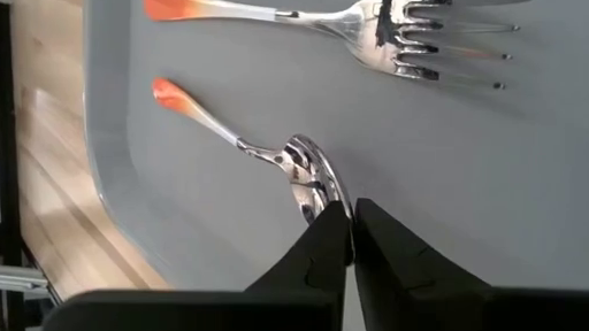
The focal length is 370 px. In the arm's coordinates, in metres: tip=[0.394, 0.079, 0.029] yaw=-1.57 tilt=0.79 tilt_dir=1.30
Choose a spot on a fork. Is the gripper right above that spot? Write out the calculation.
Fork: pixel (380, 25)
Where the gripper would land: (397, 196)
Offset right in the image ≈ -0.008 m
Offset up in the image ≈ 0.057 m
Image right, in the arm's axes = (cos(yaw), sin(yaw)) = (cos(-1.57), sin(-1.57)) = (0.001, -1.000)
Image up, in the arm's axes = (-sin(yaw), cos(yaw)) = (1.000, 0.001)
Move = offset right * image right + offset up * image up = -0.008 * (0.001, -1.000) + 0.057 * (1.000, 0.001) = (0.057, 0.008) m
Goal = tip + move = (0.394, 0.079) + (0.057, 0.008) = (0.451, 0.087) m
Length of the move = sqrt(0.057^2 + 0.008^2) = 0.058 m
Lined up (within 0.02 m)? 0.058 >= 0.02, so no
